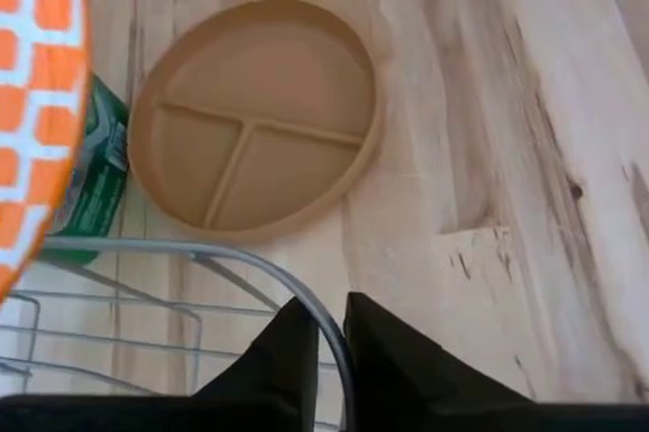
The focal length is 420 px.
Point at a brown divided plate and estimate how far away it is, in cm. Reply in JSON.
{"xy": [253, 118], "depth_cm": 29.3}
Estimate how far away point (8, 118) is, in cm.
8.8
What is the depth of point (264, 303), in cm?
26.2
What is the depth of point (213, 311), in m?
0.268
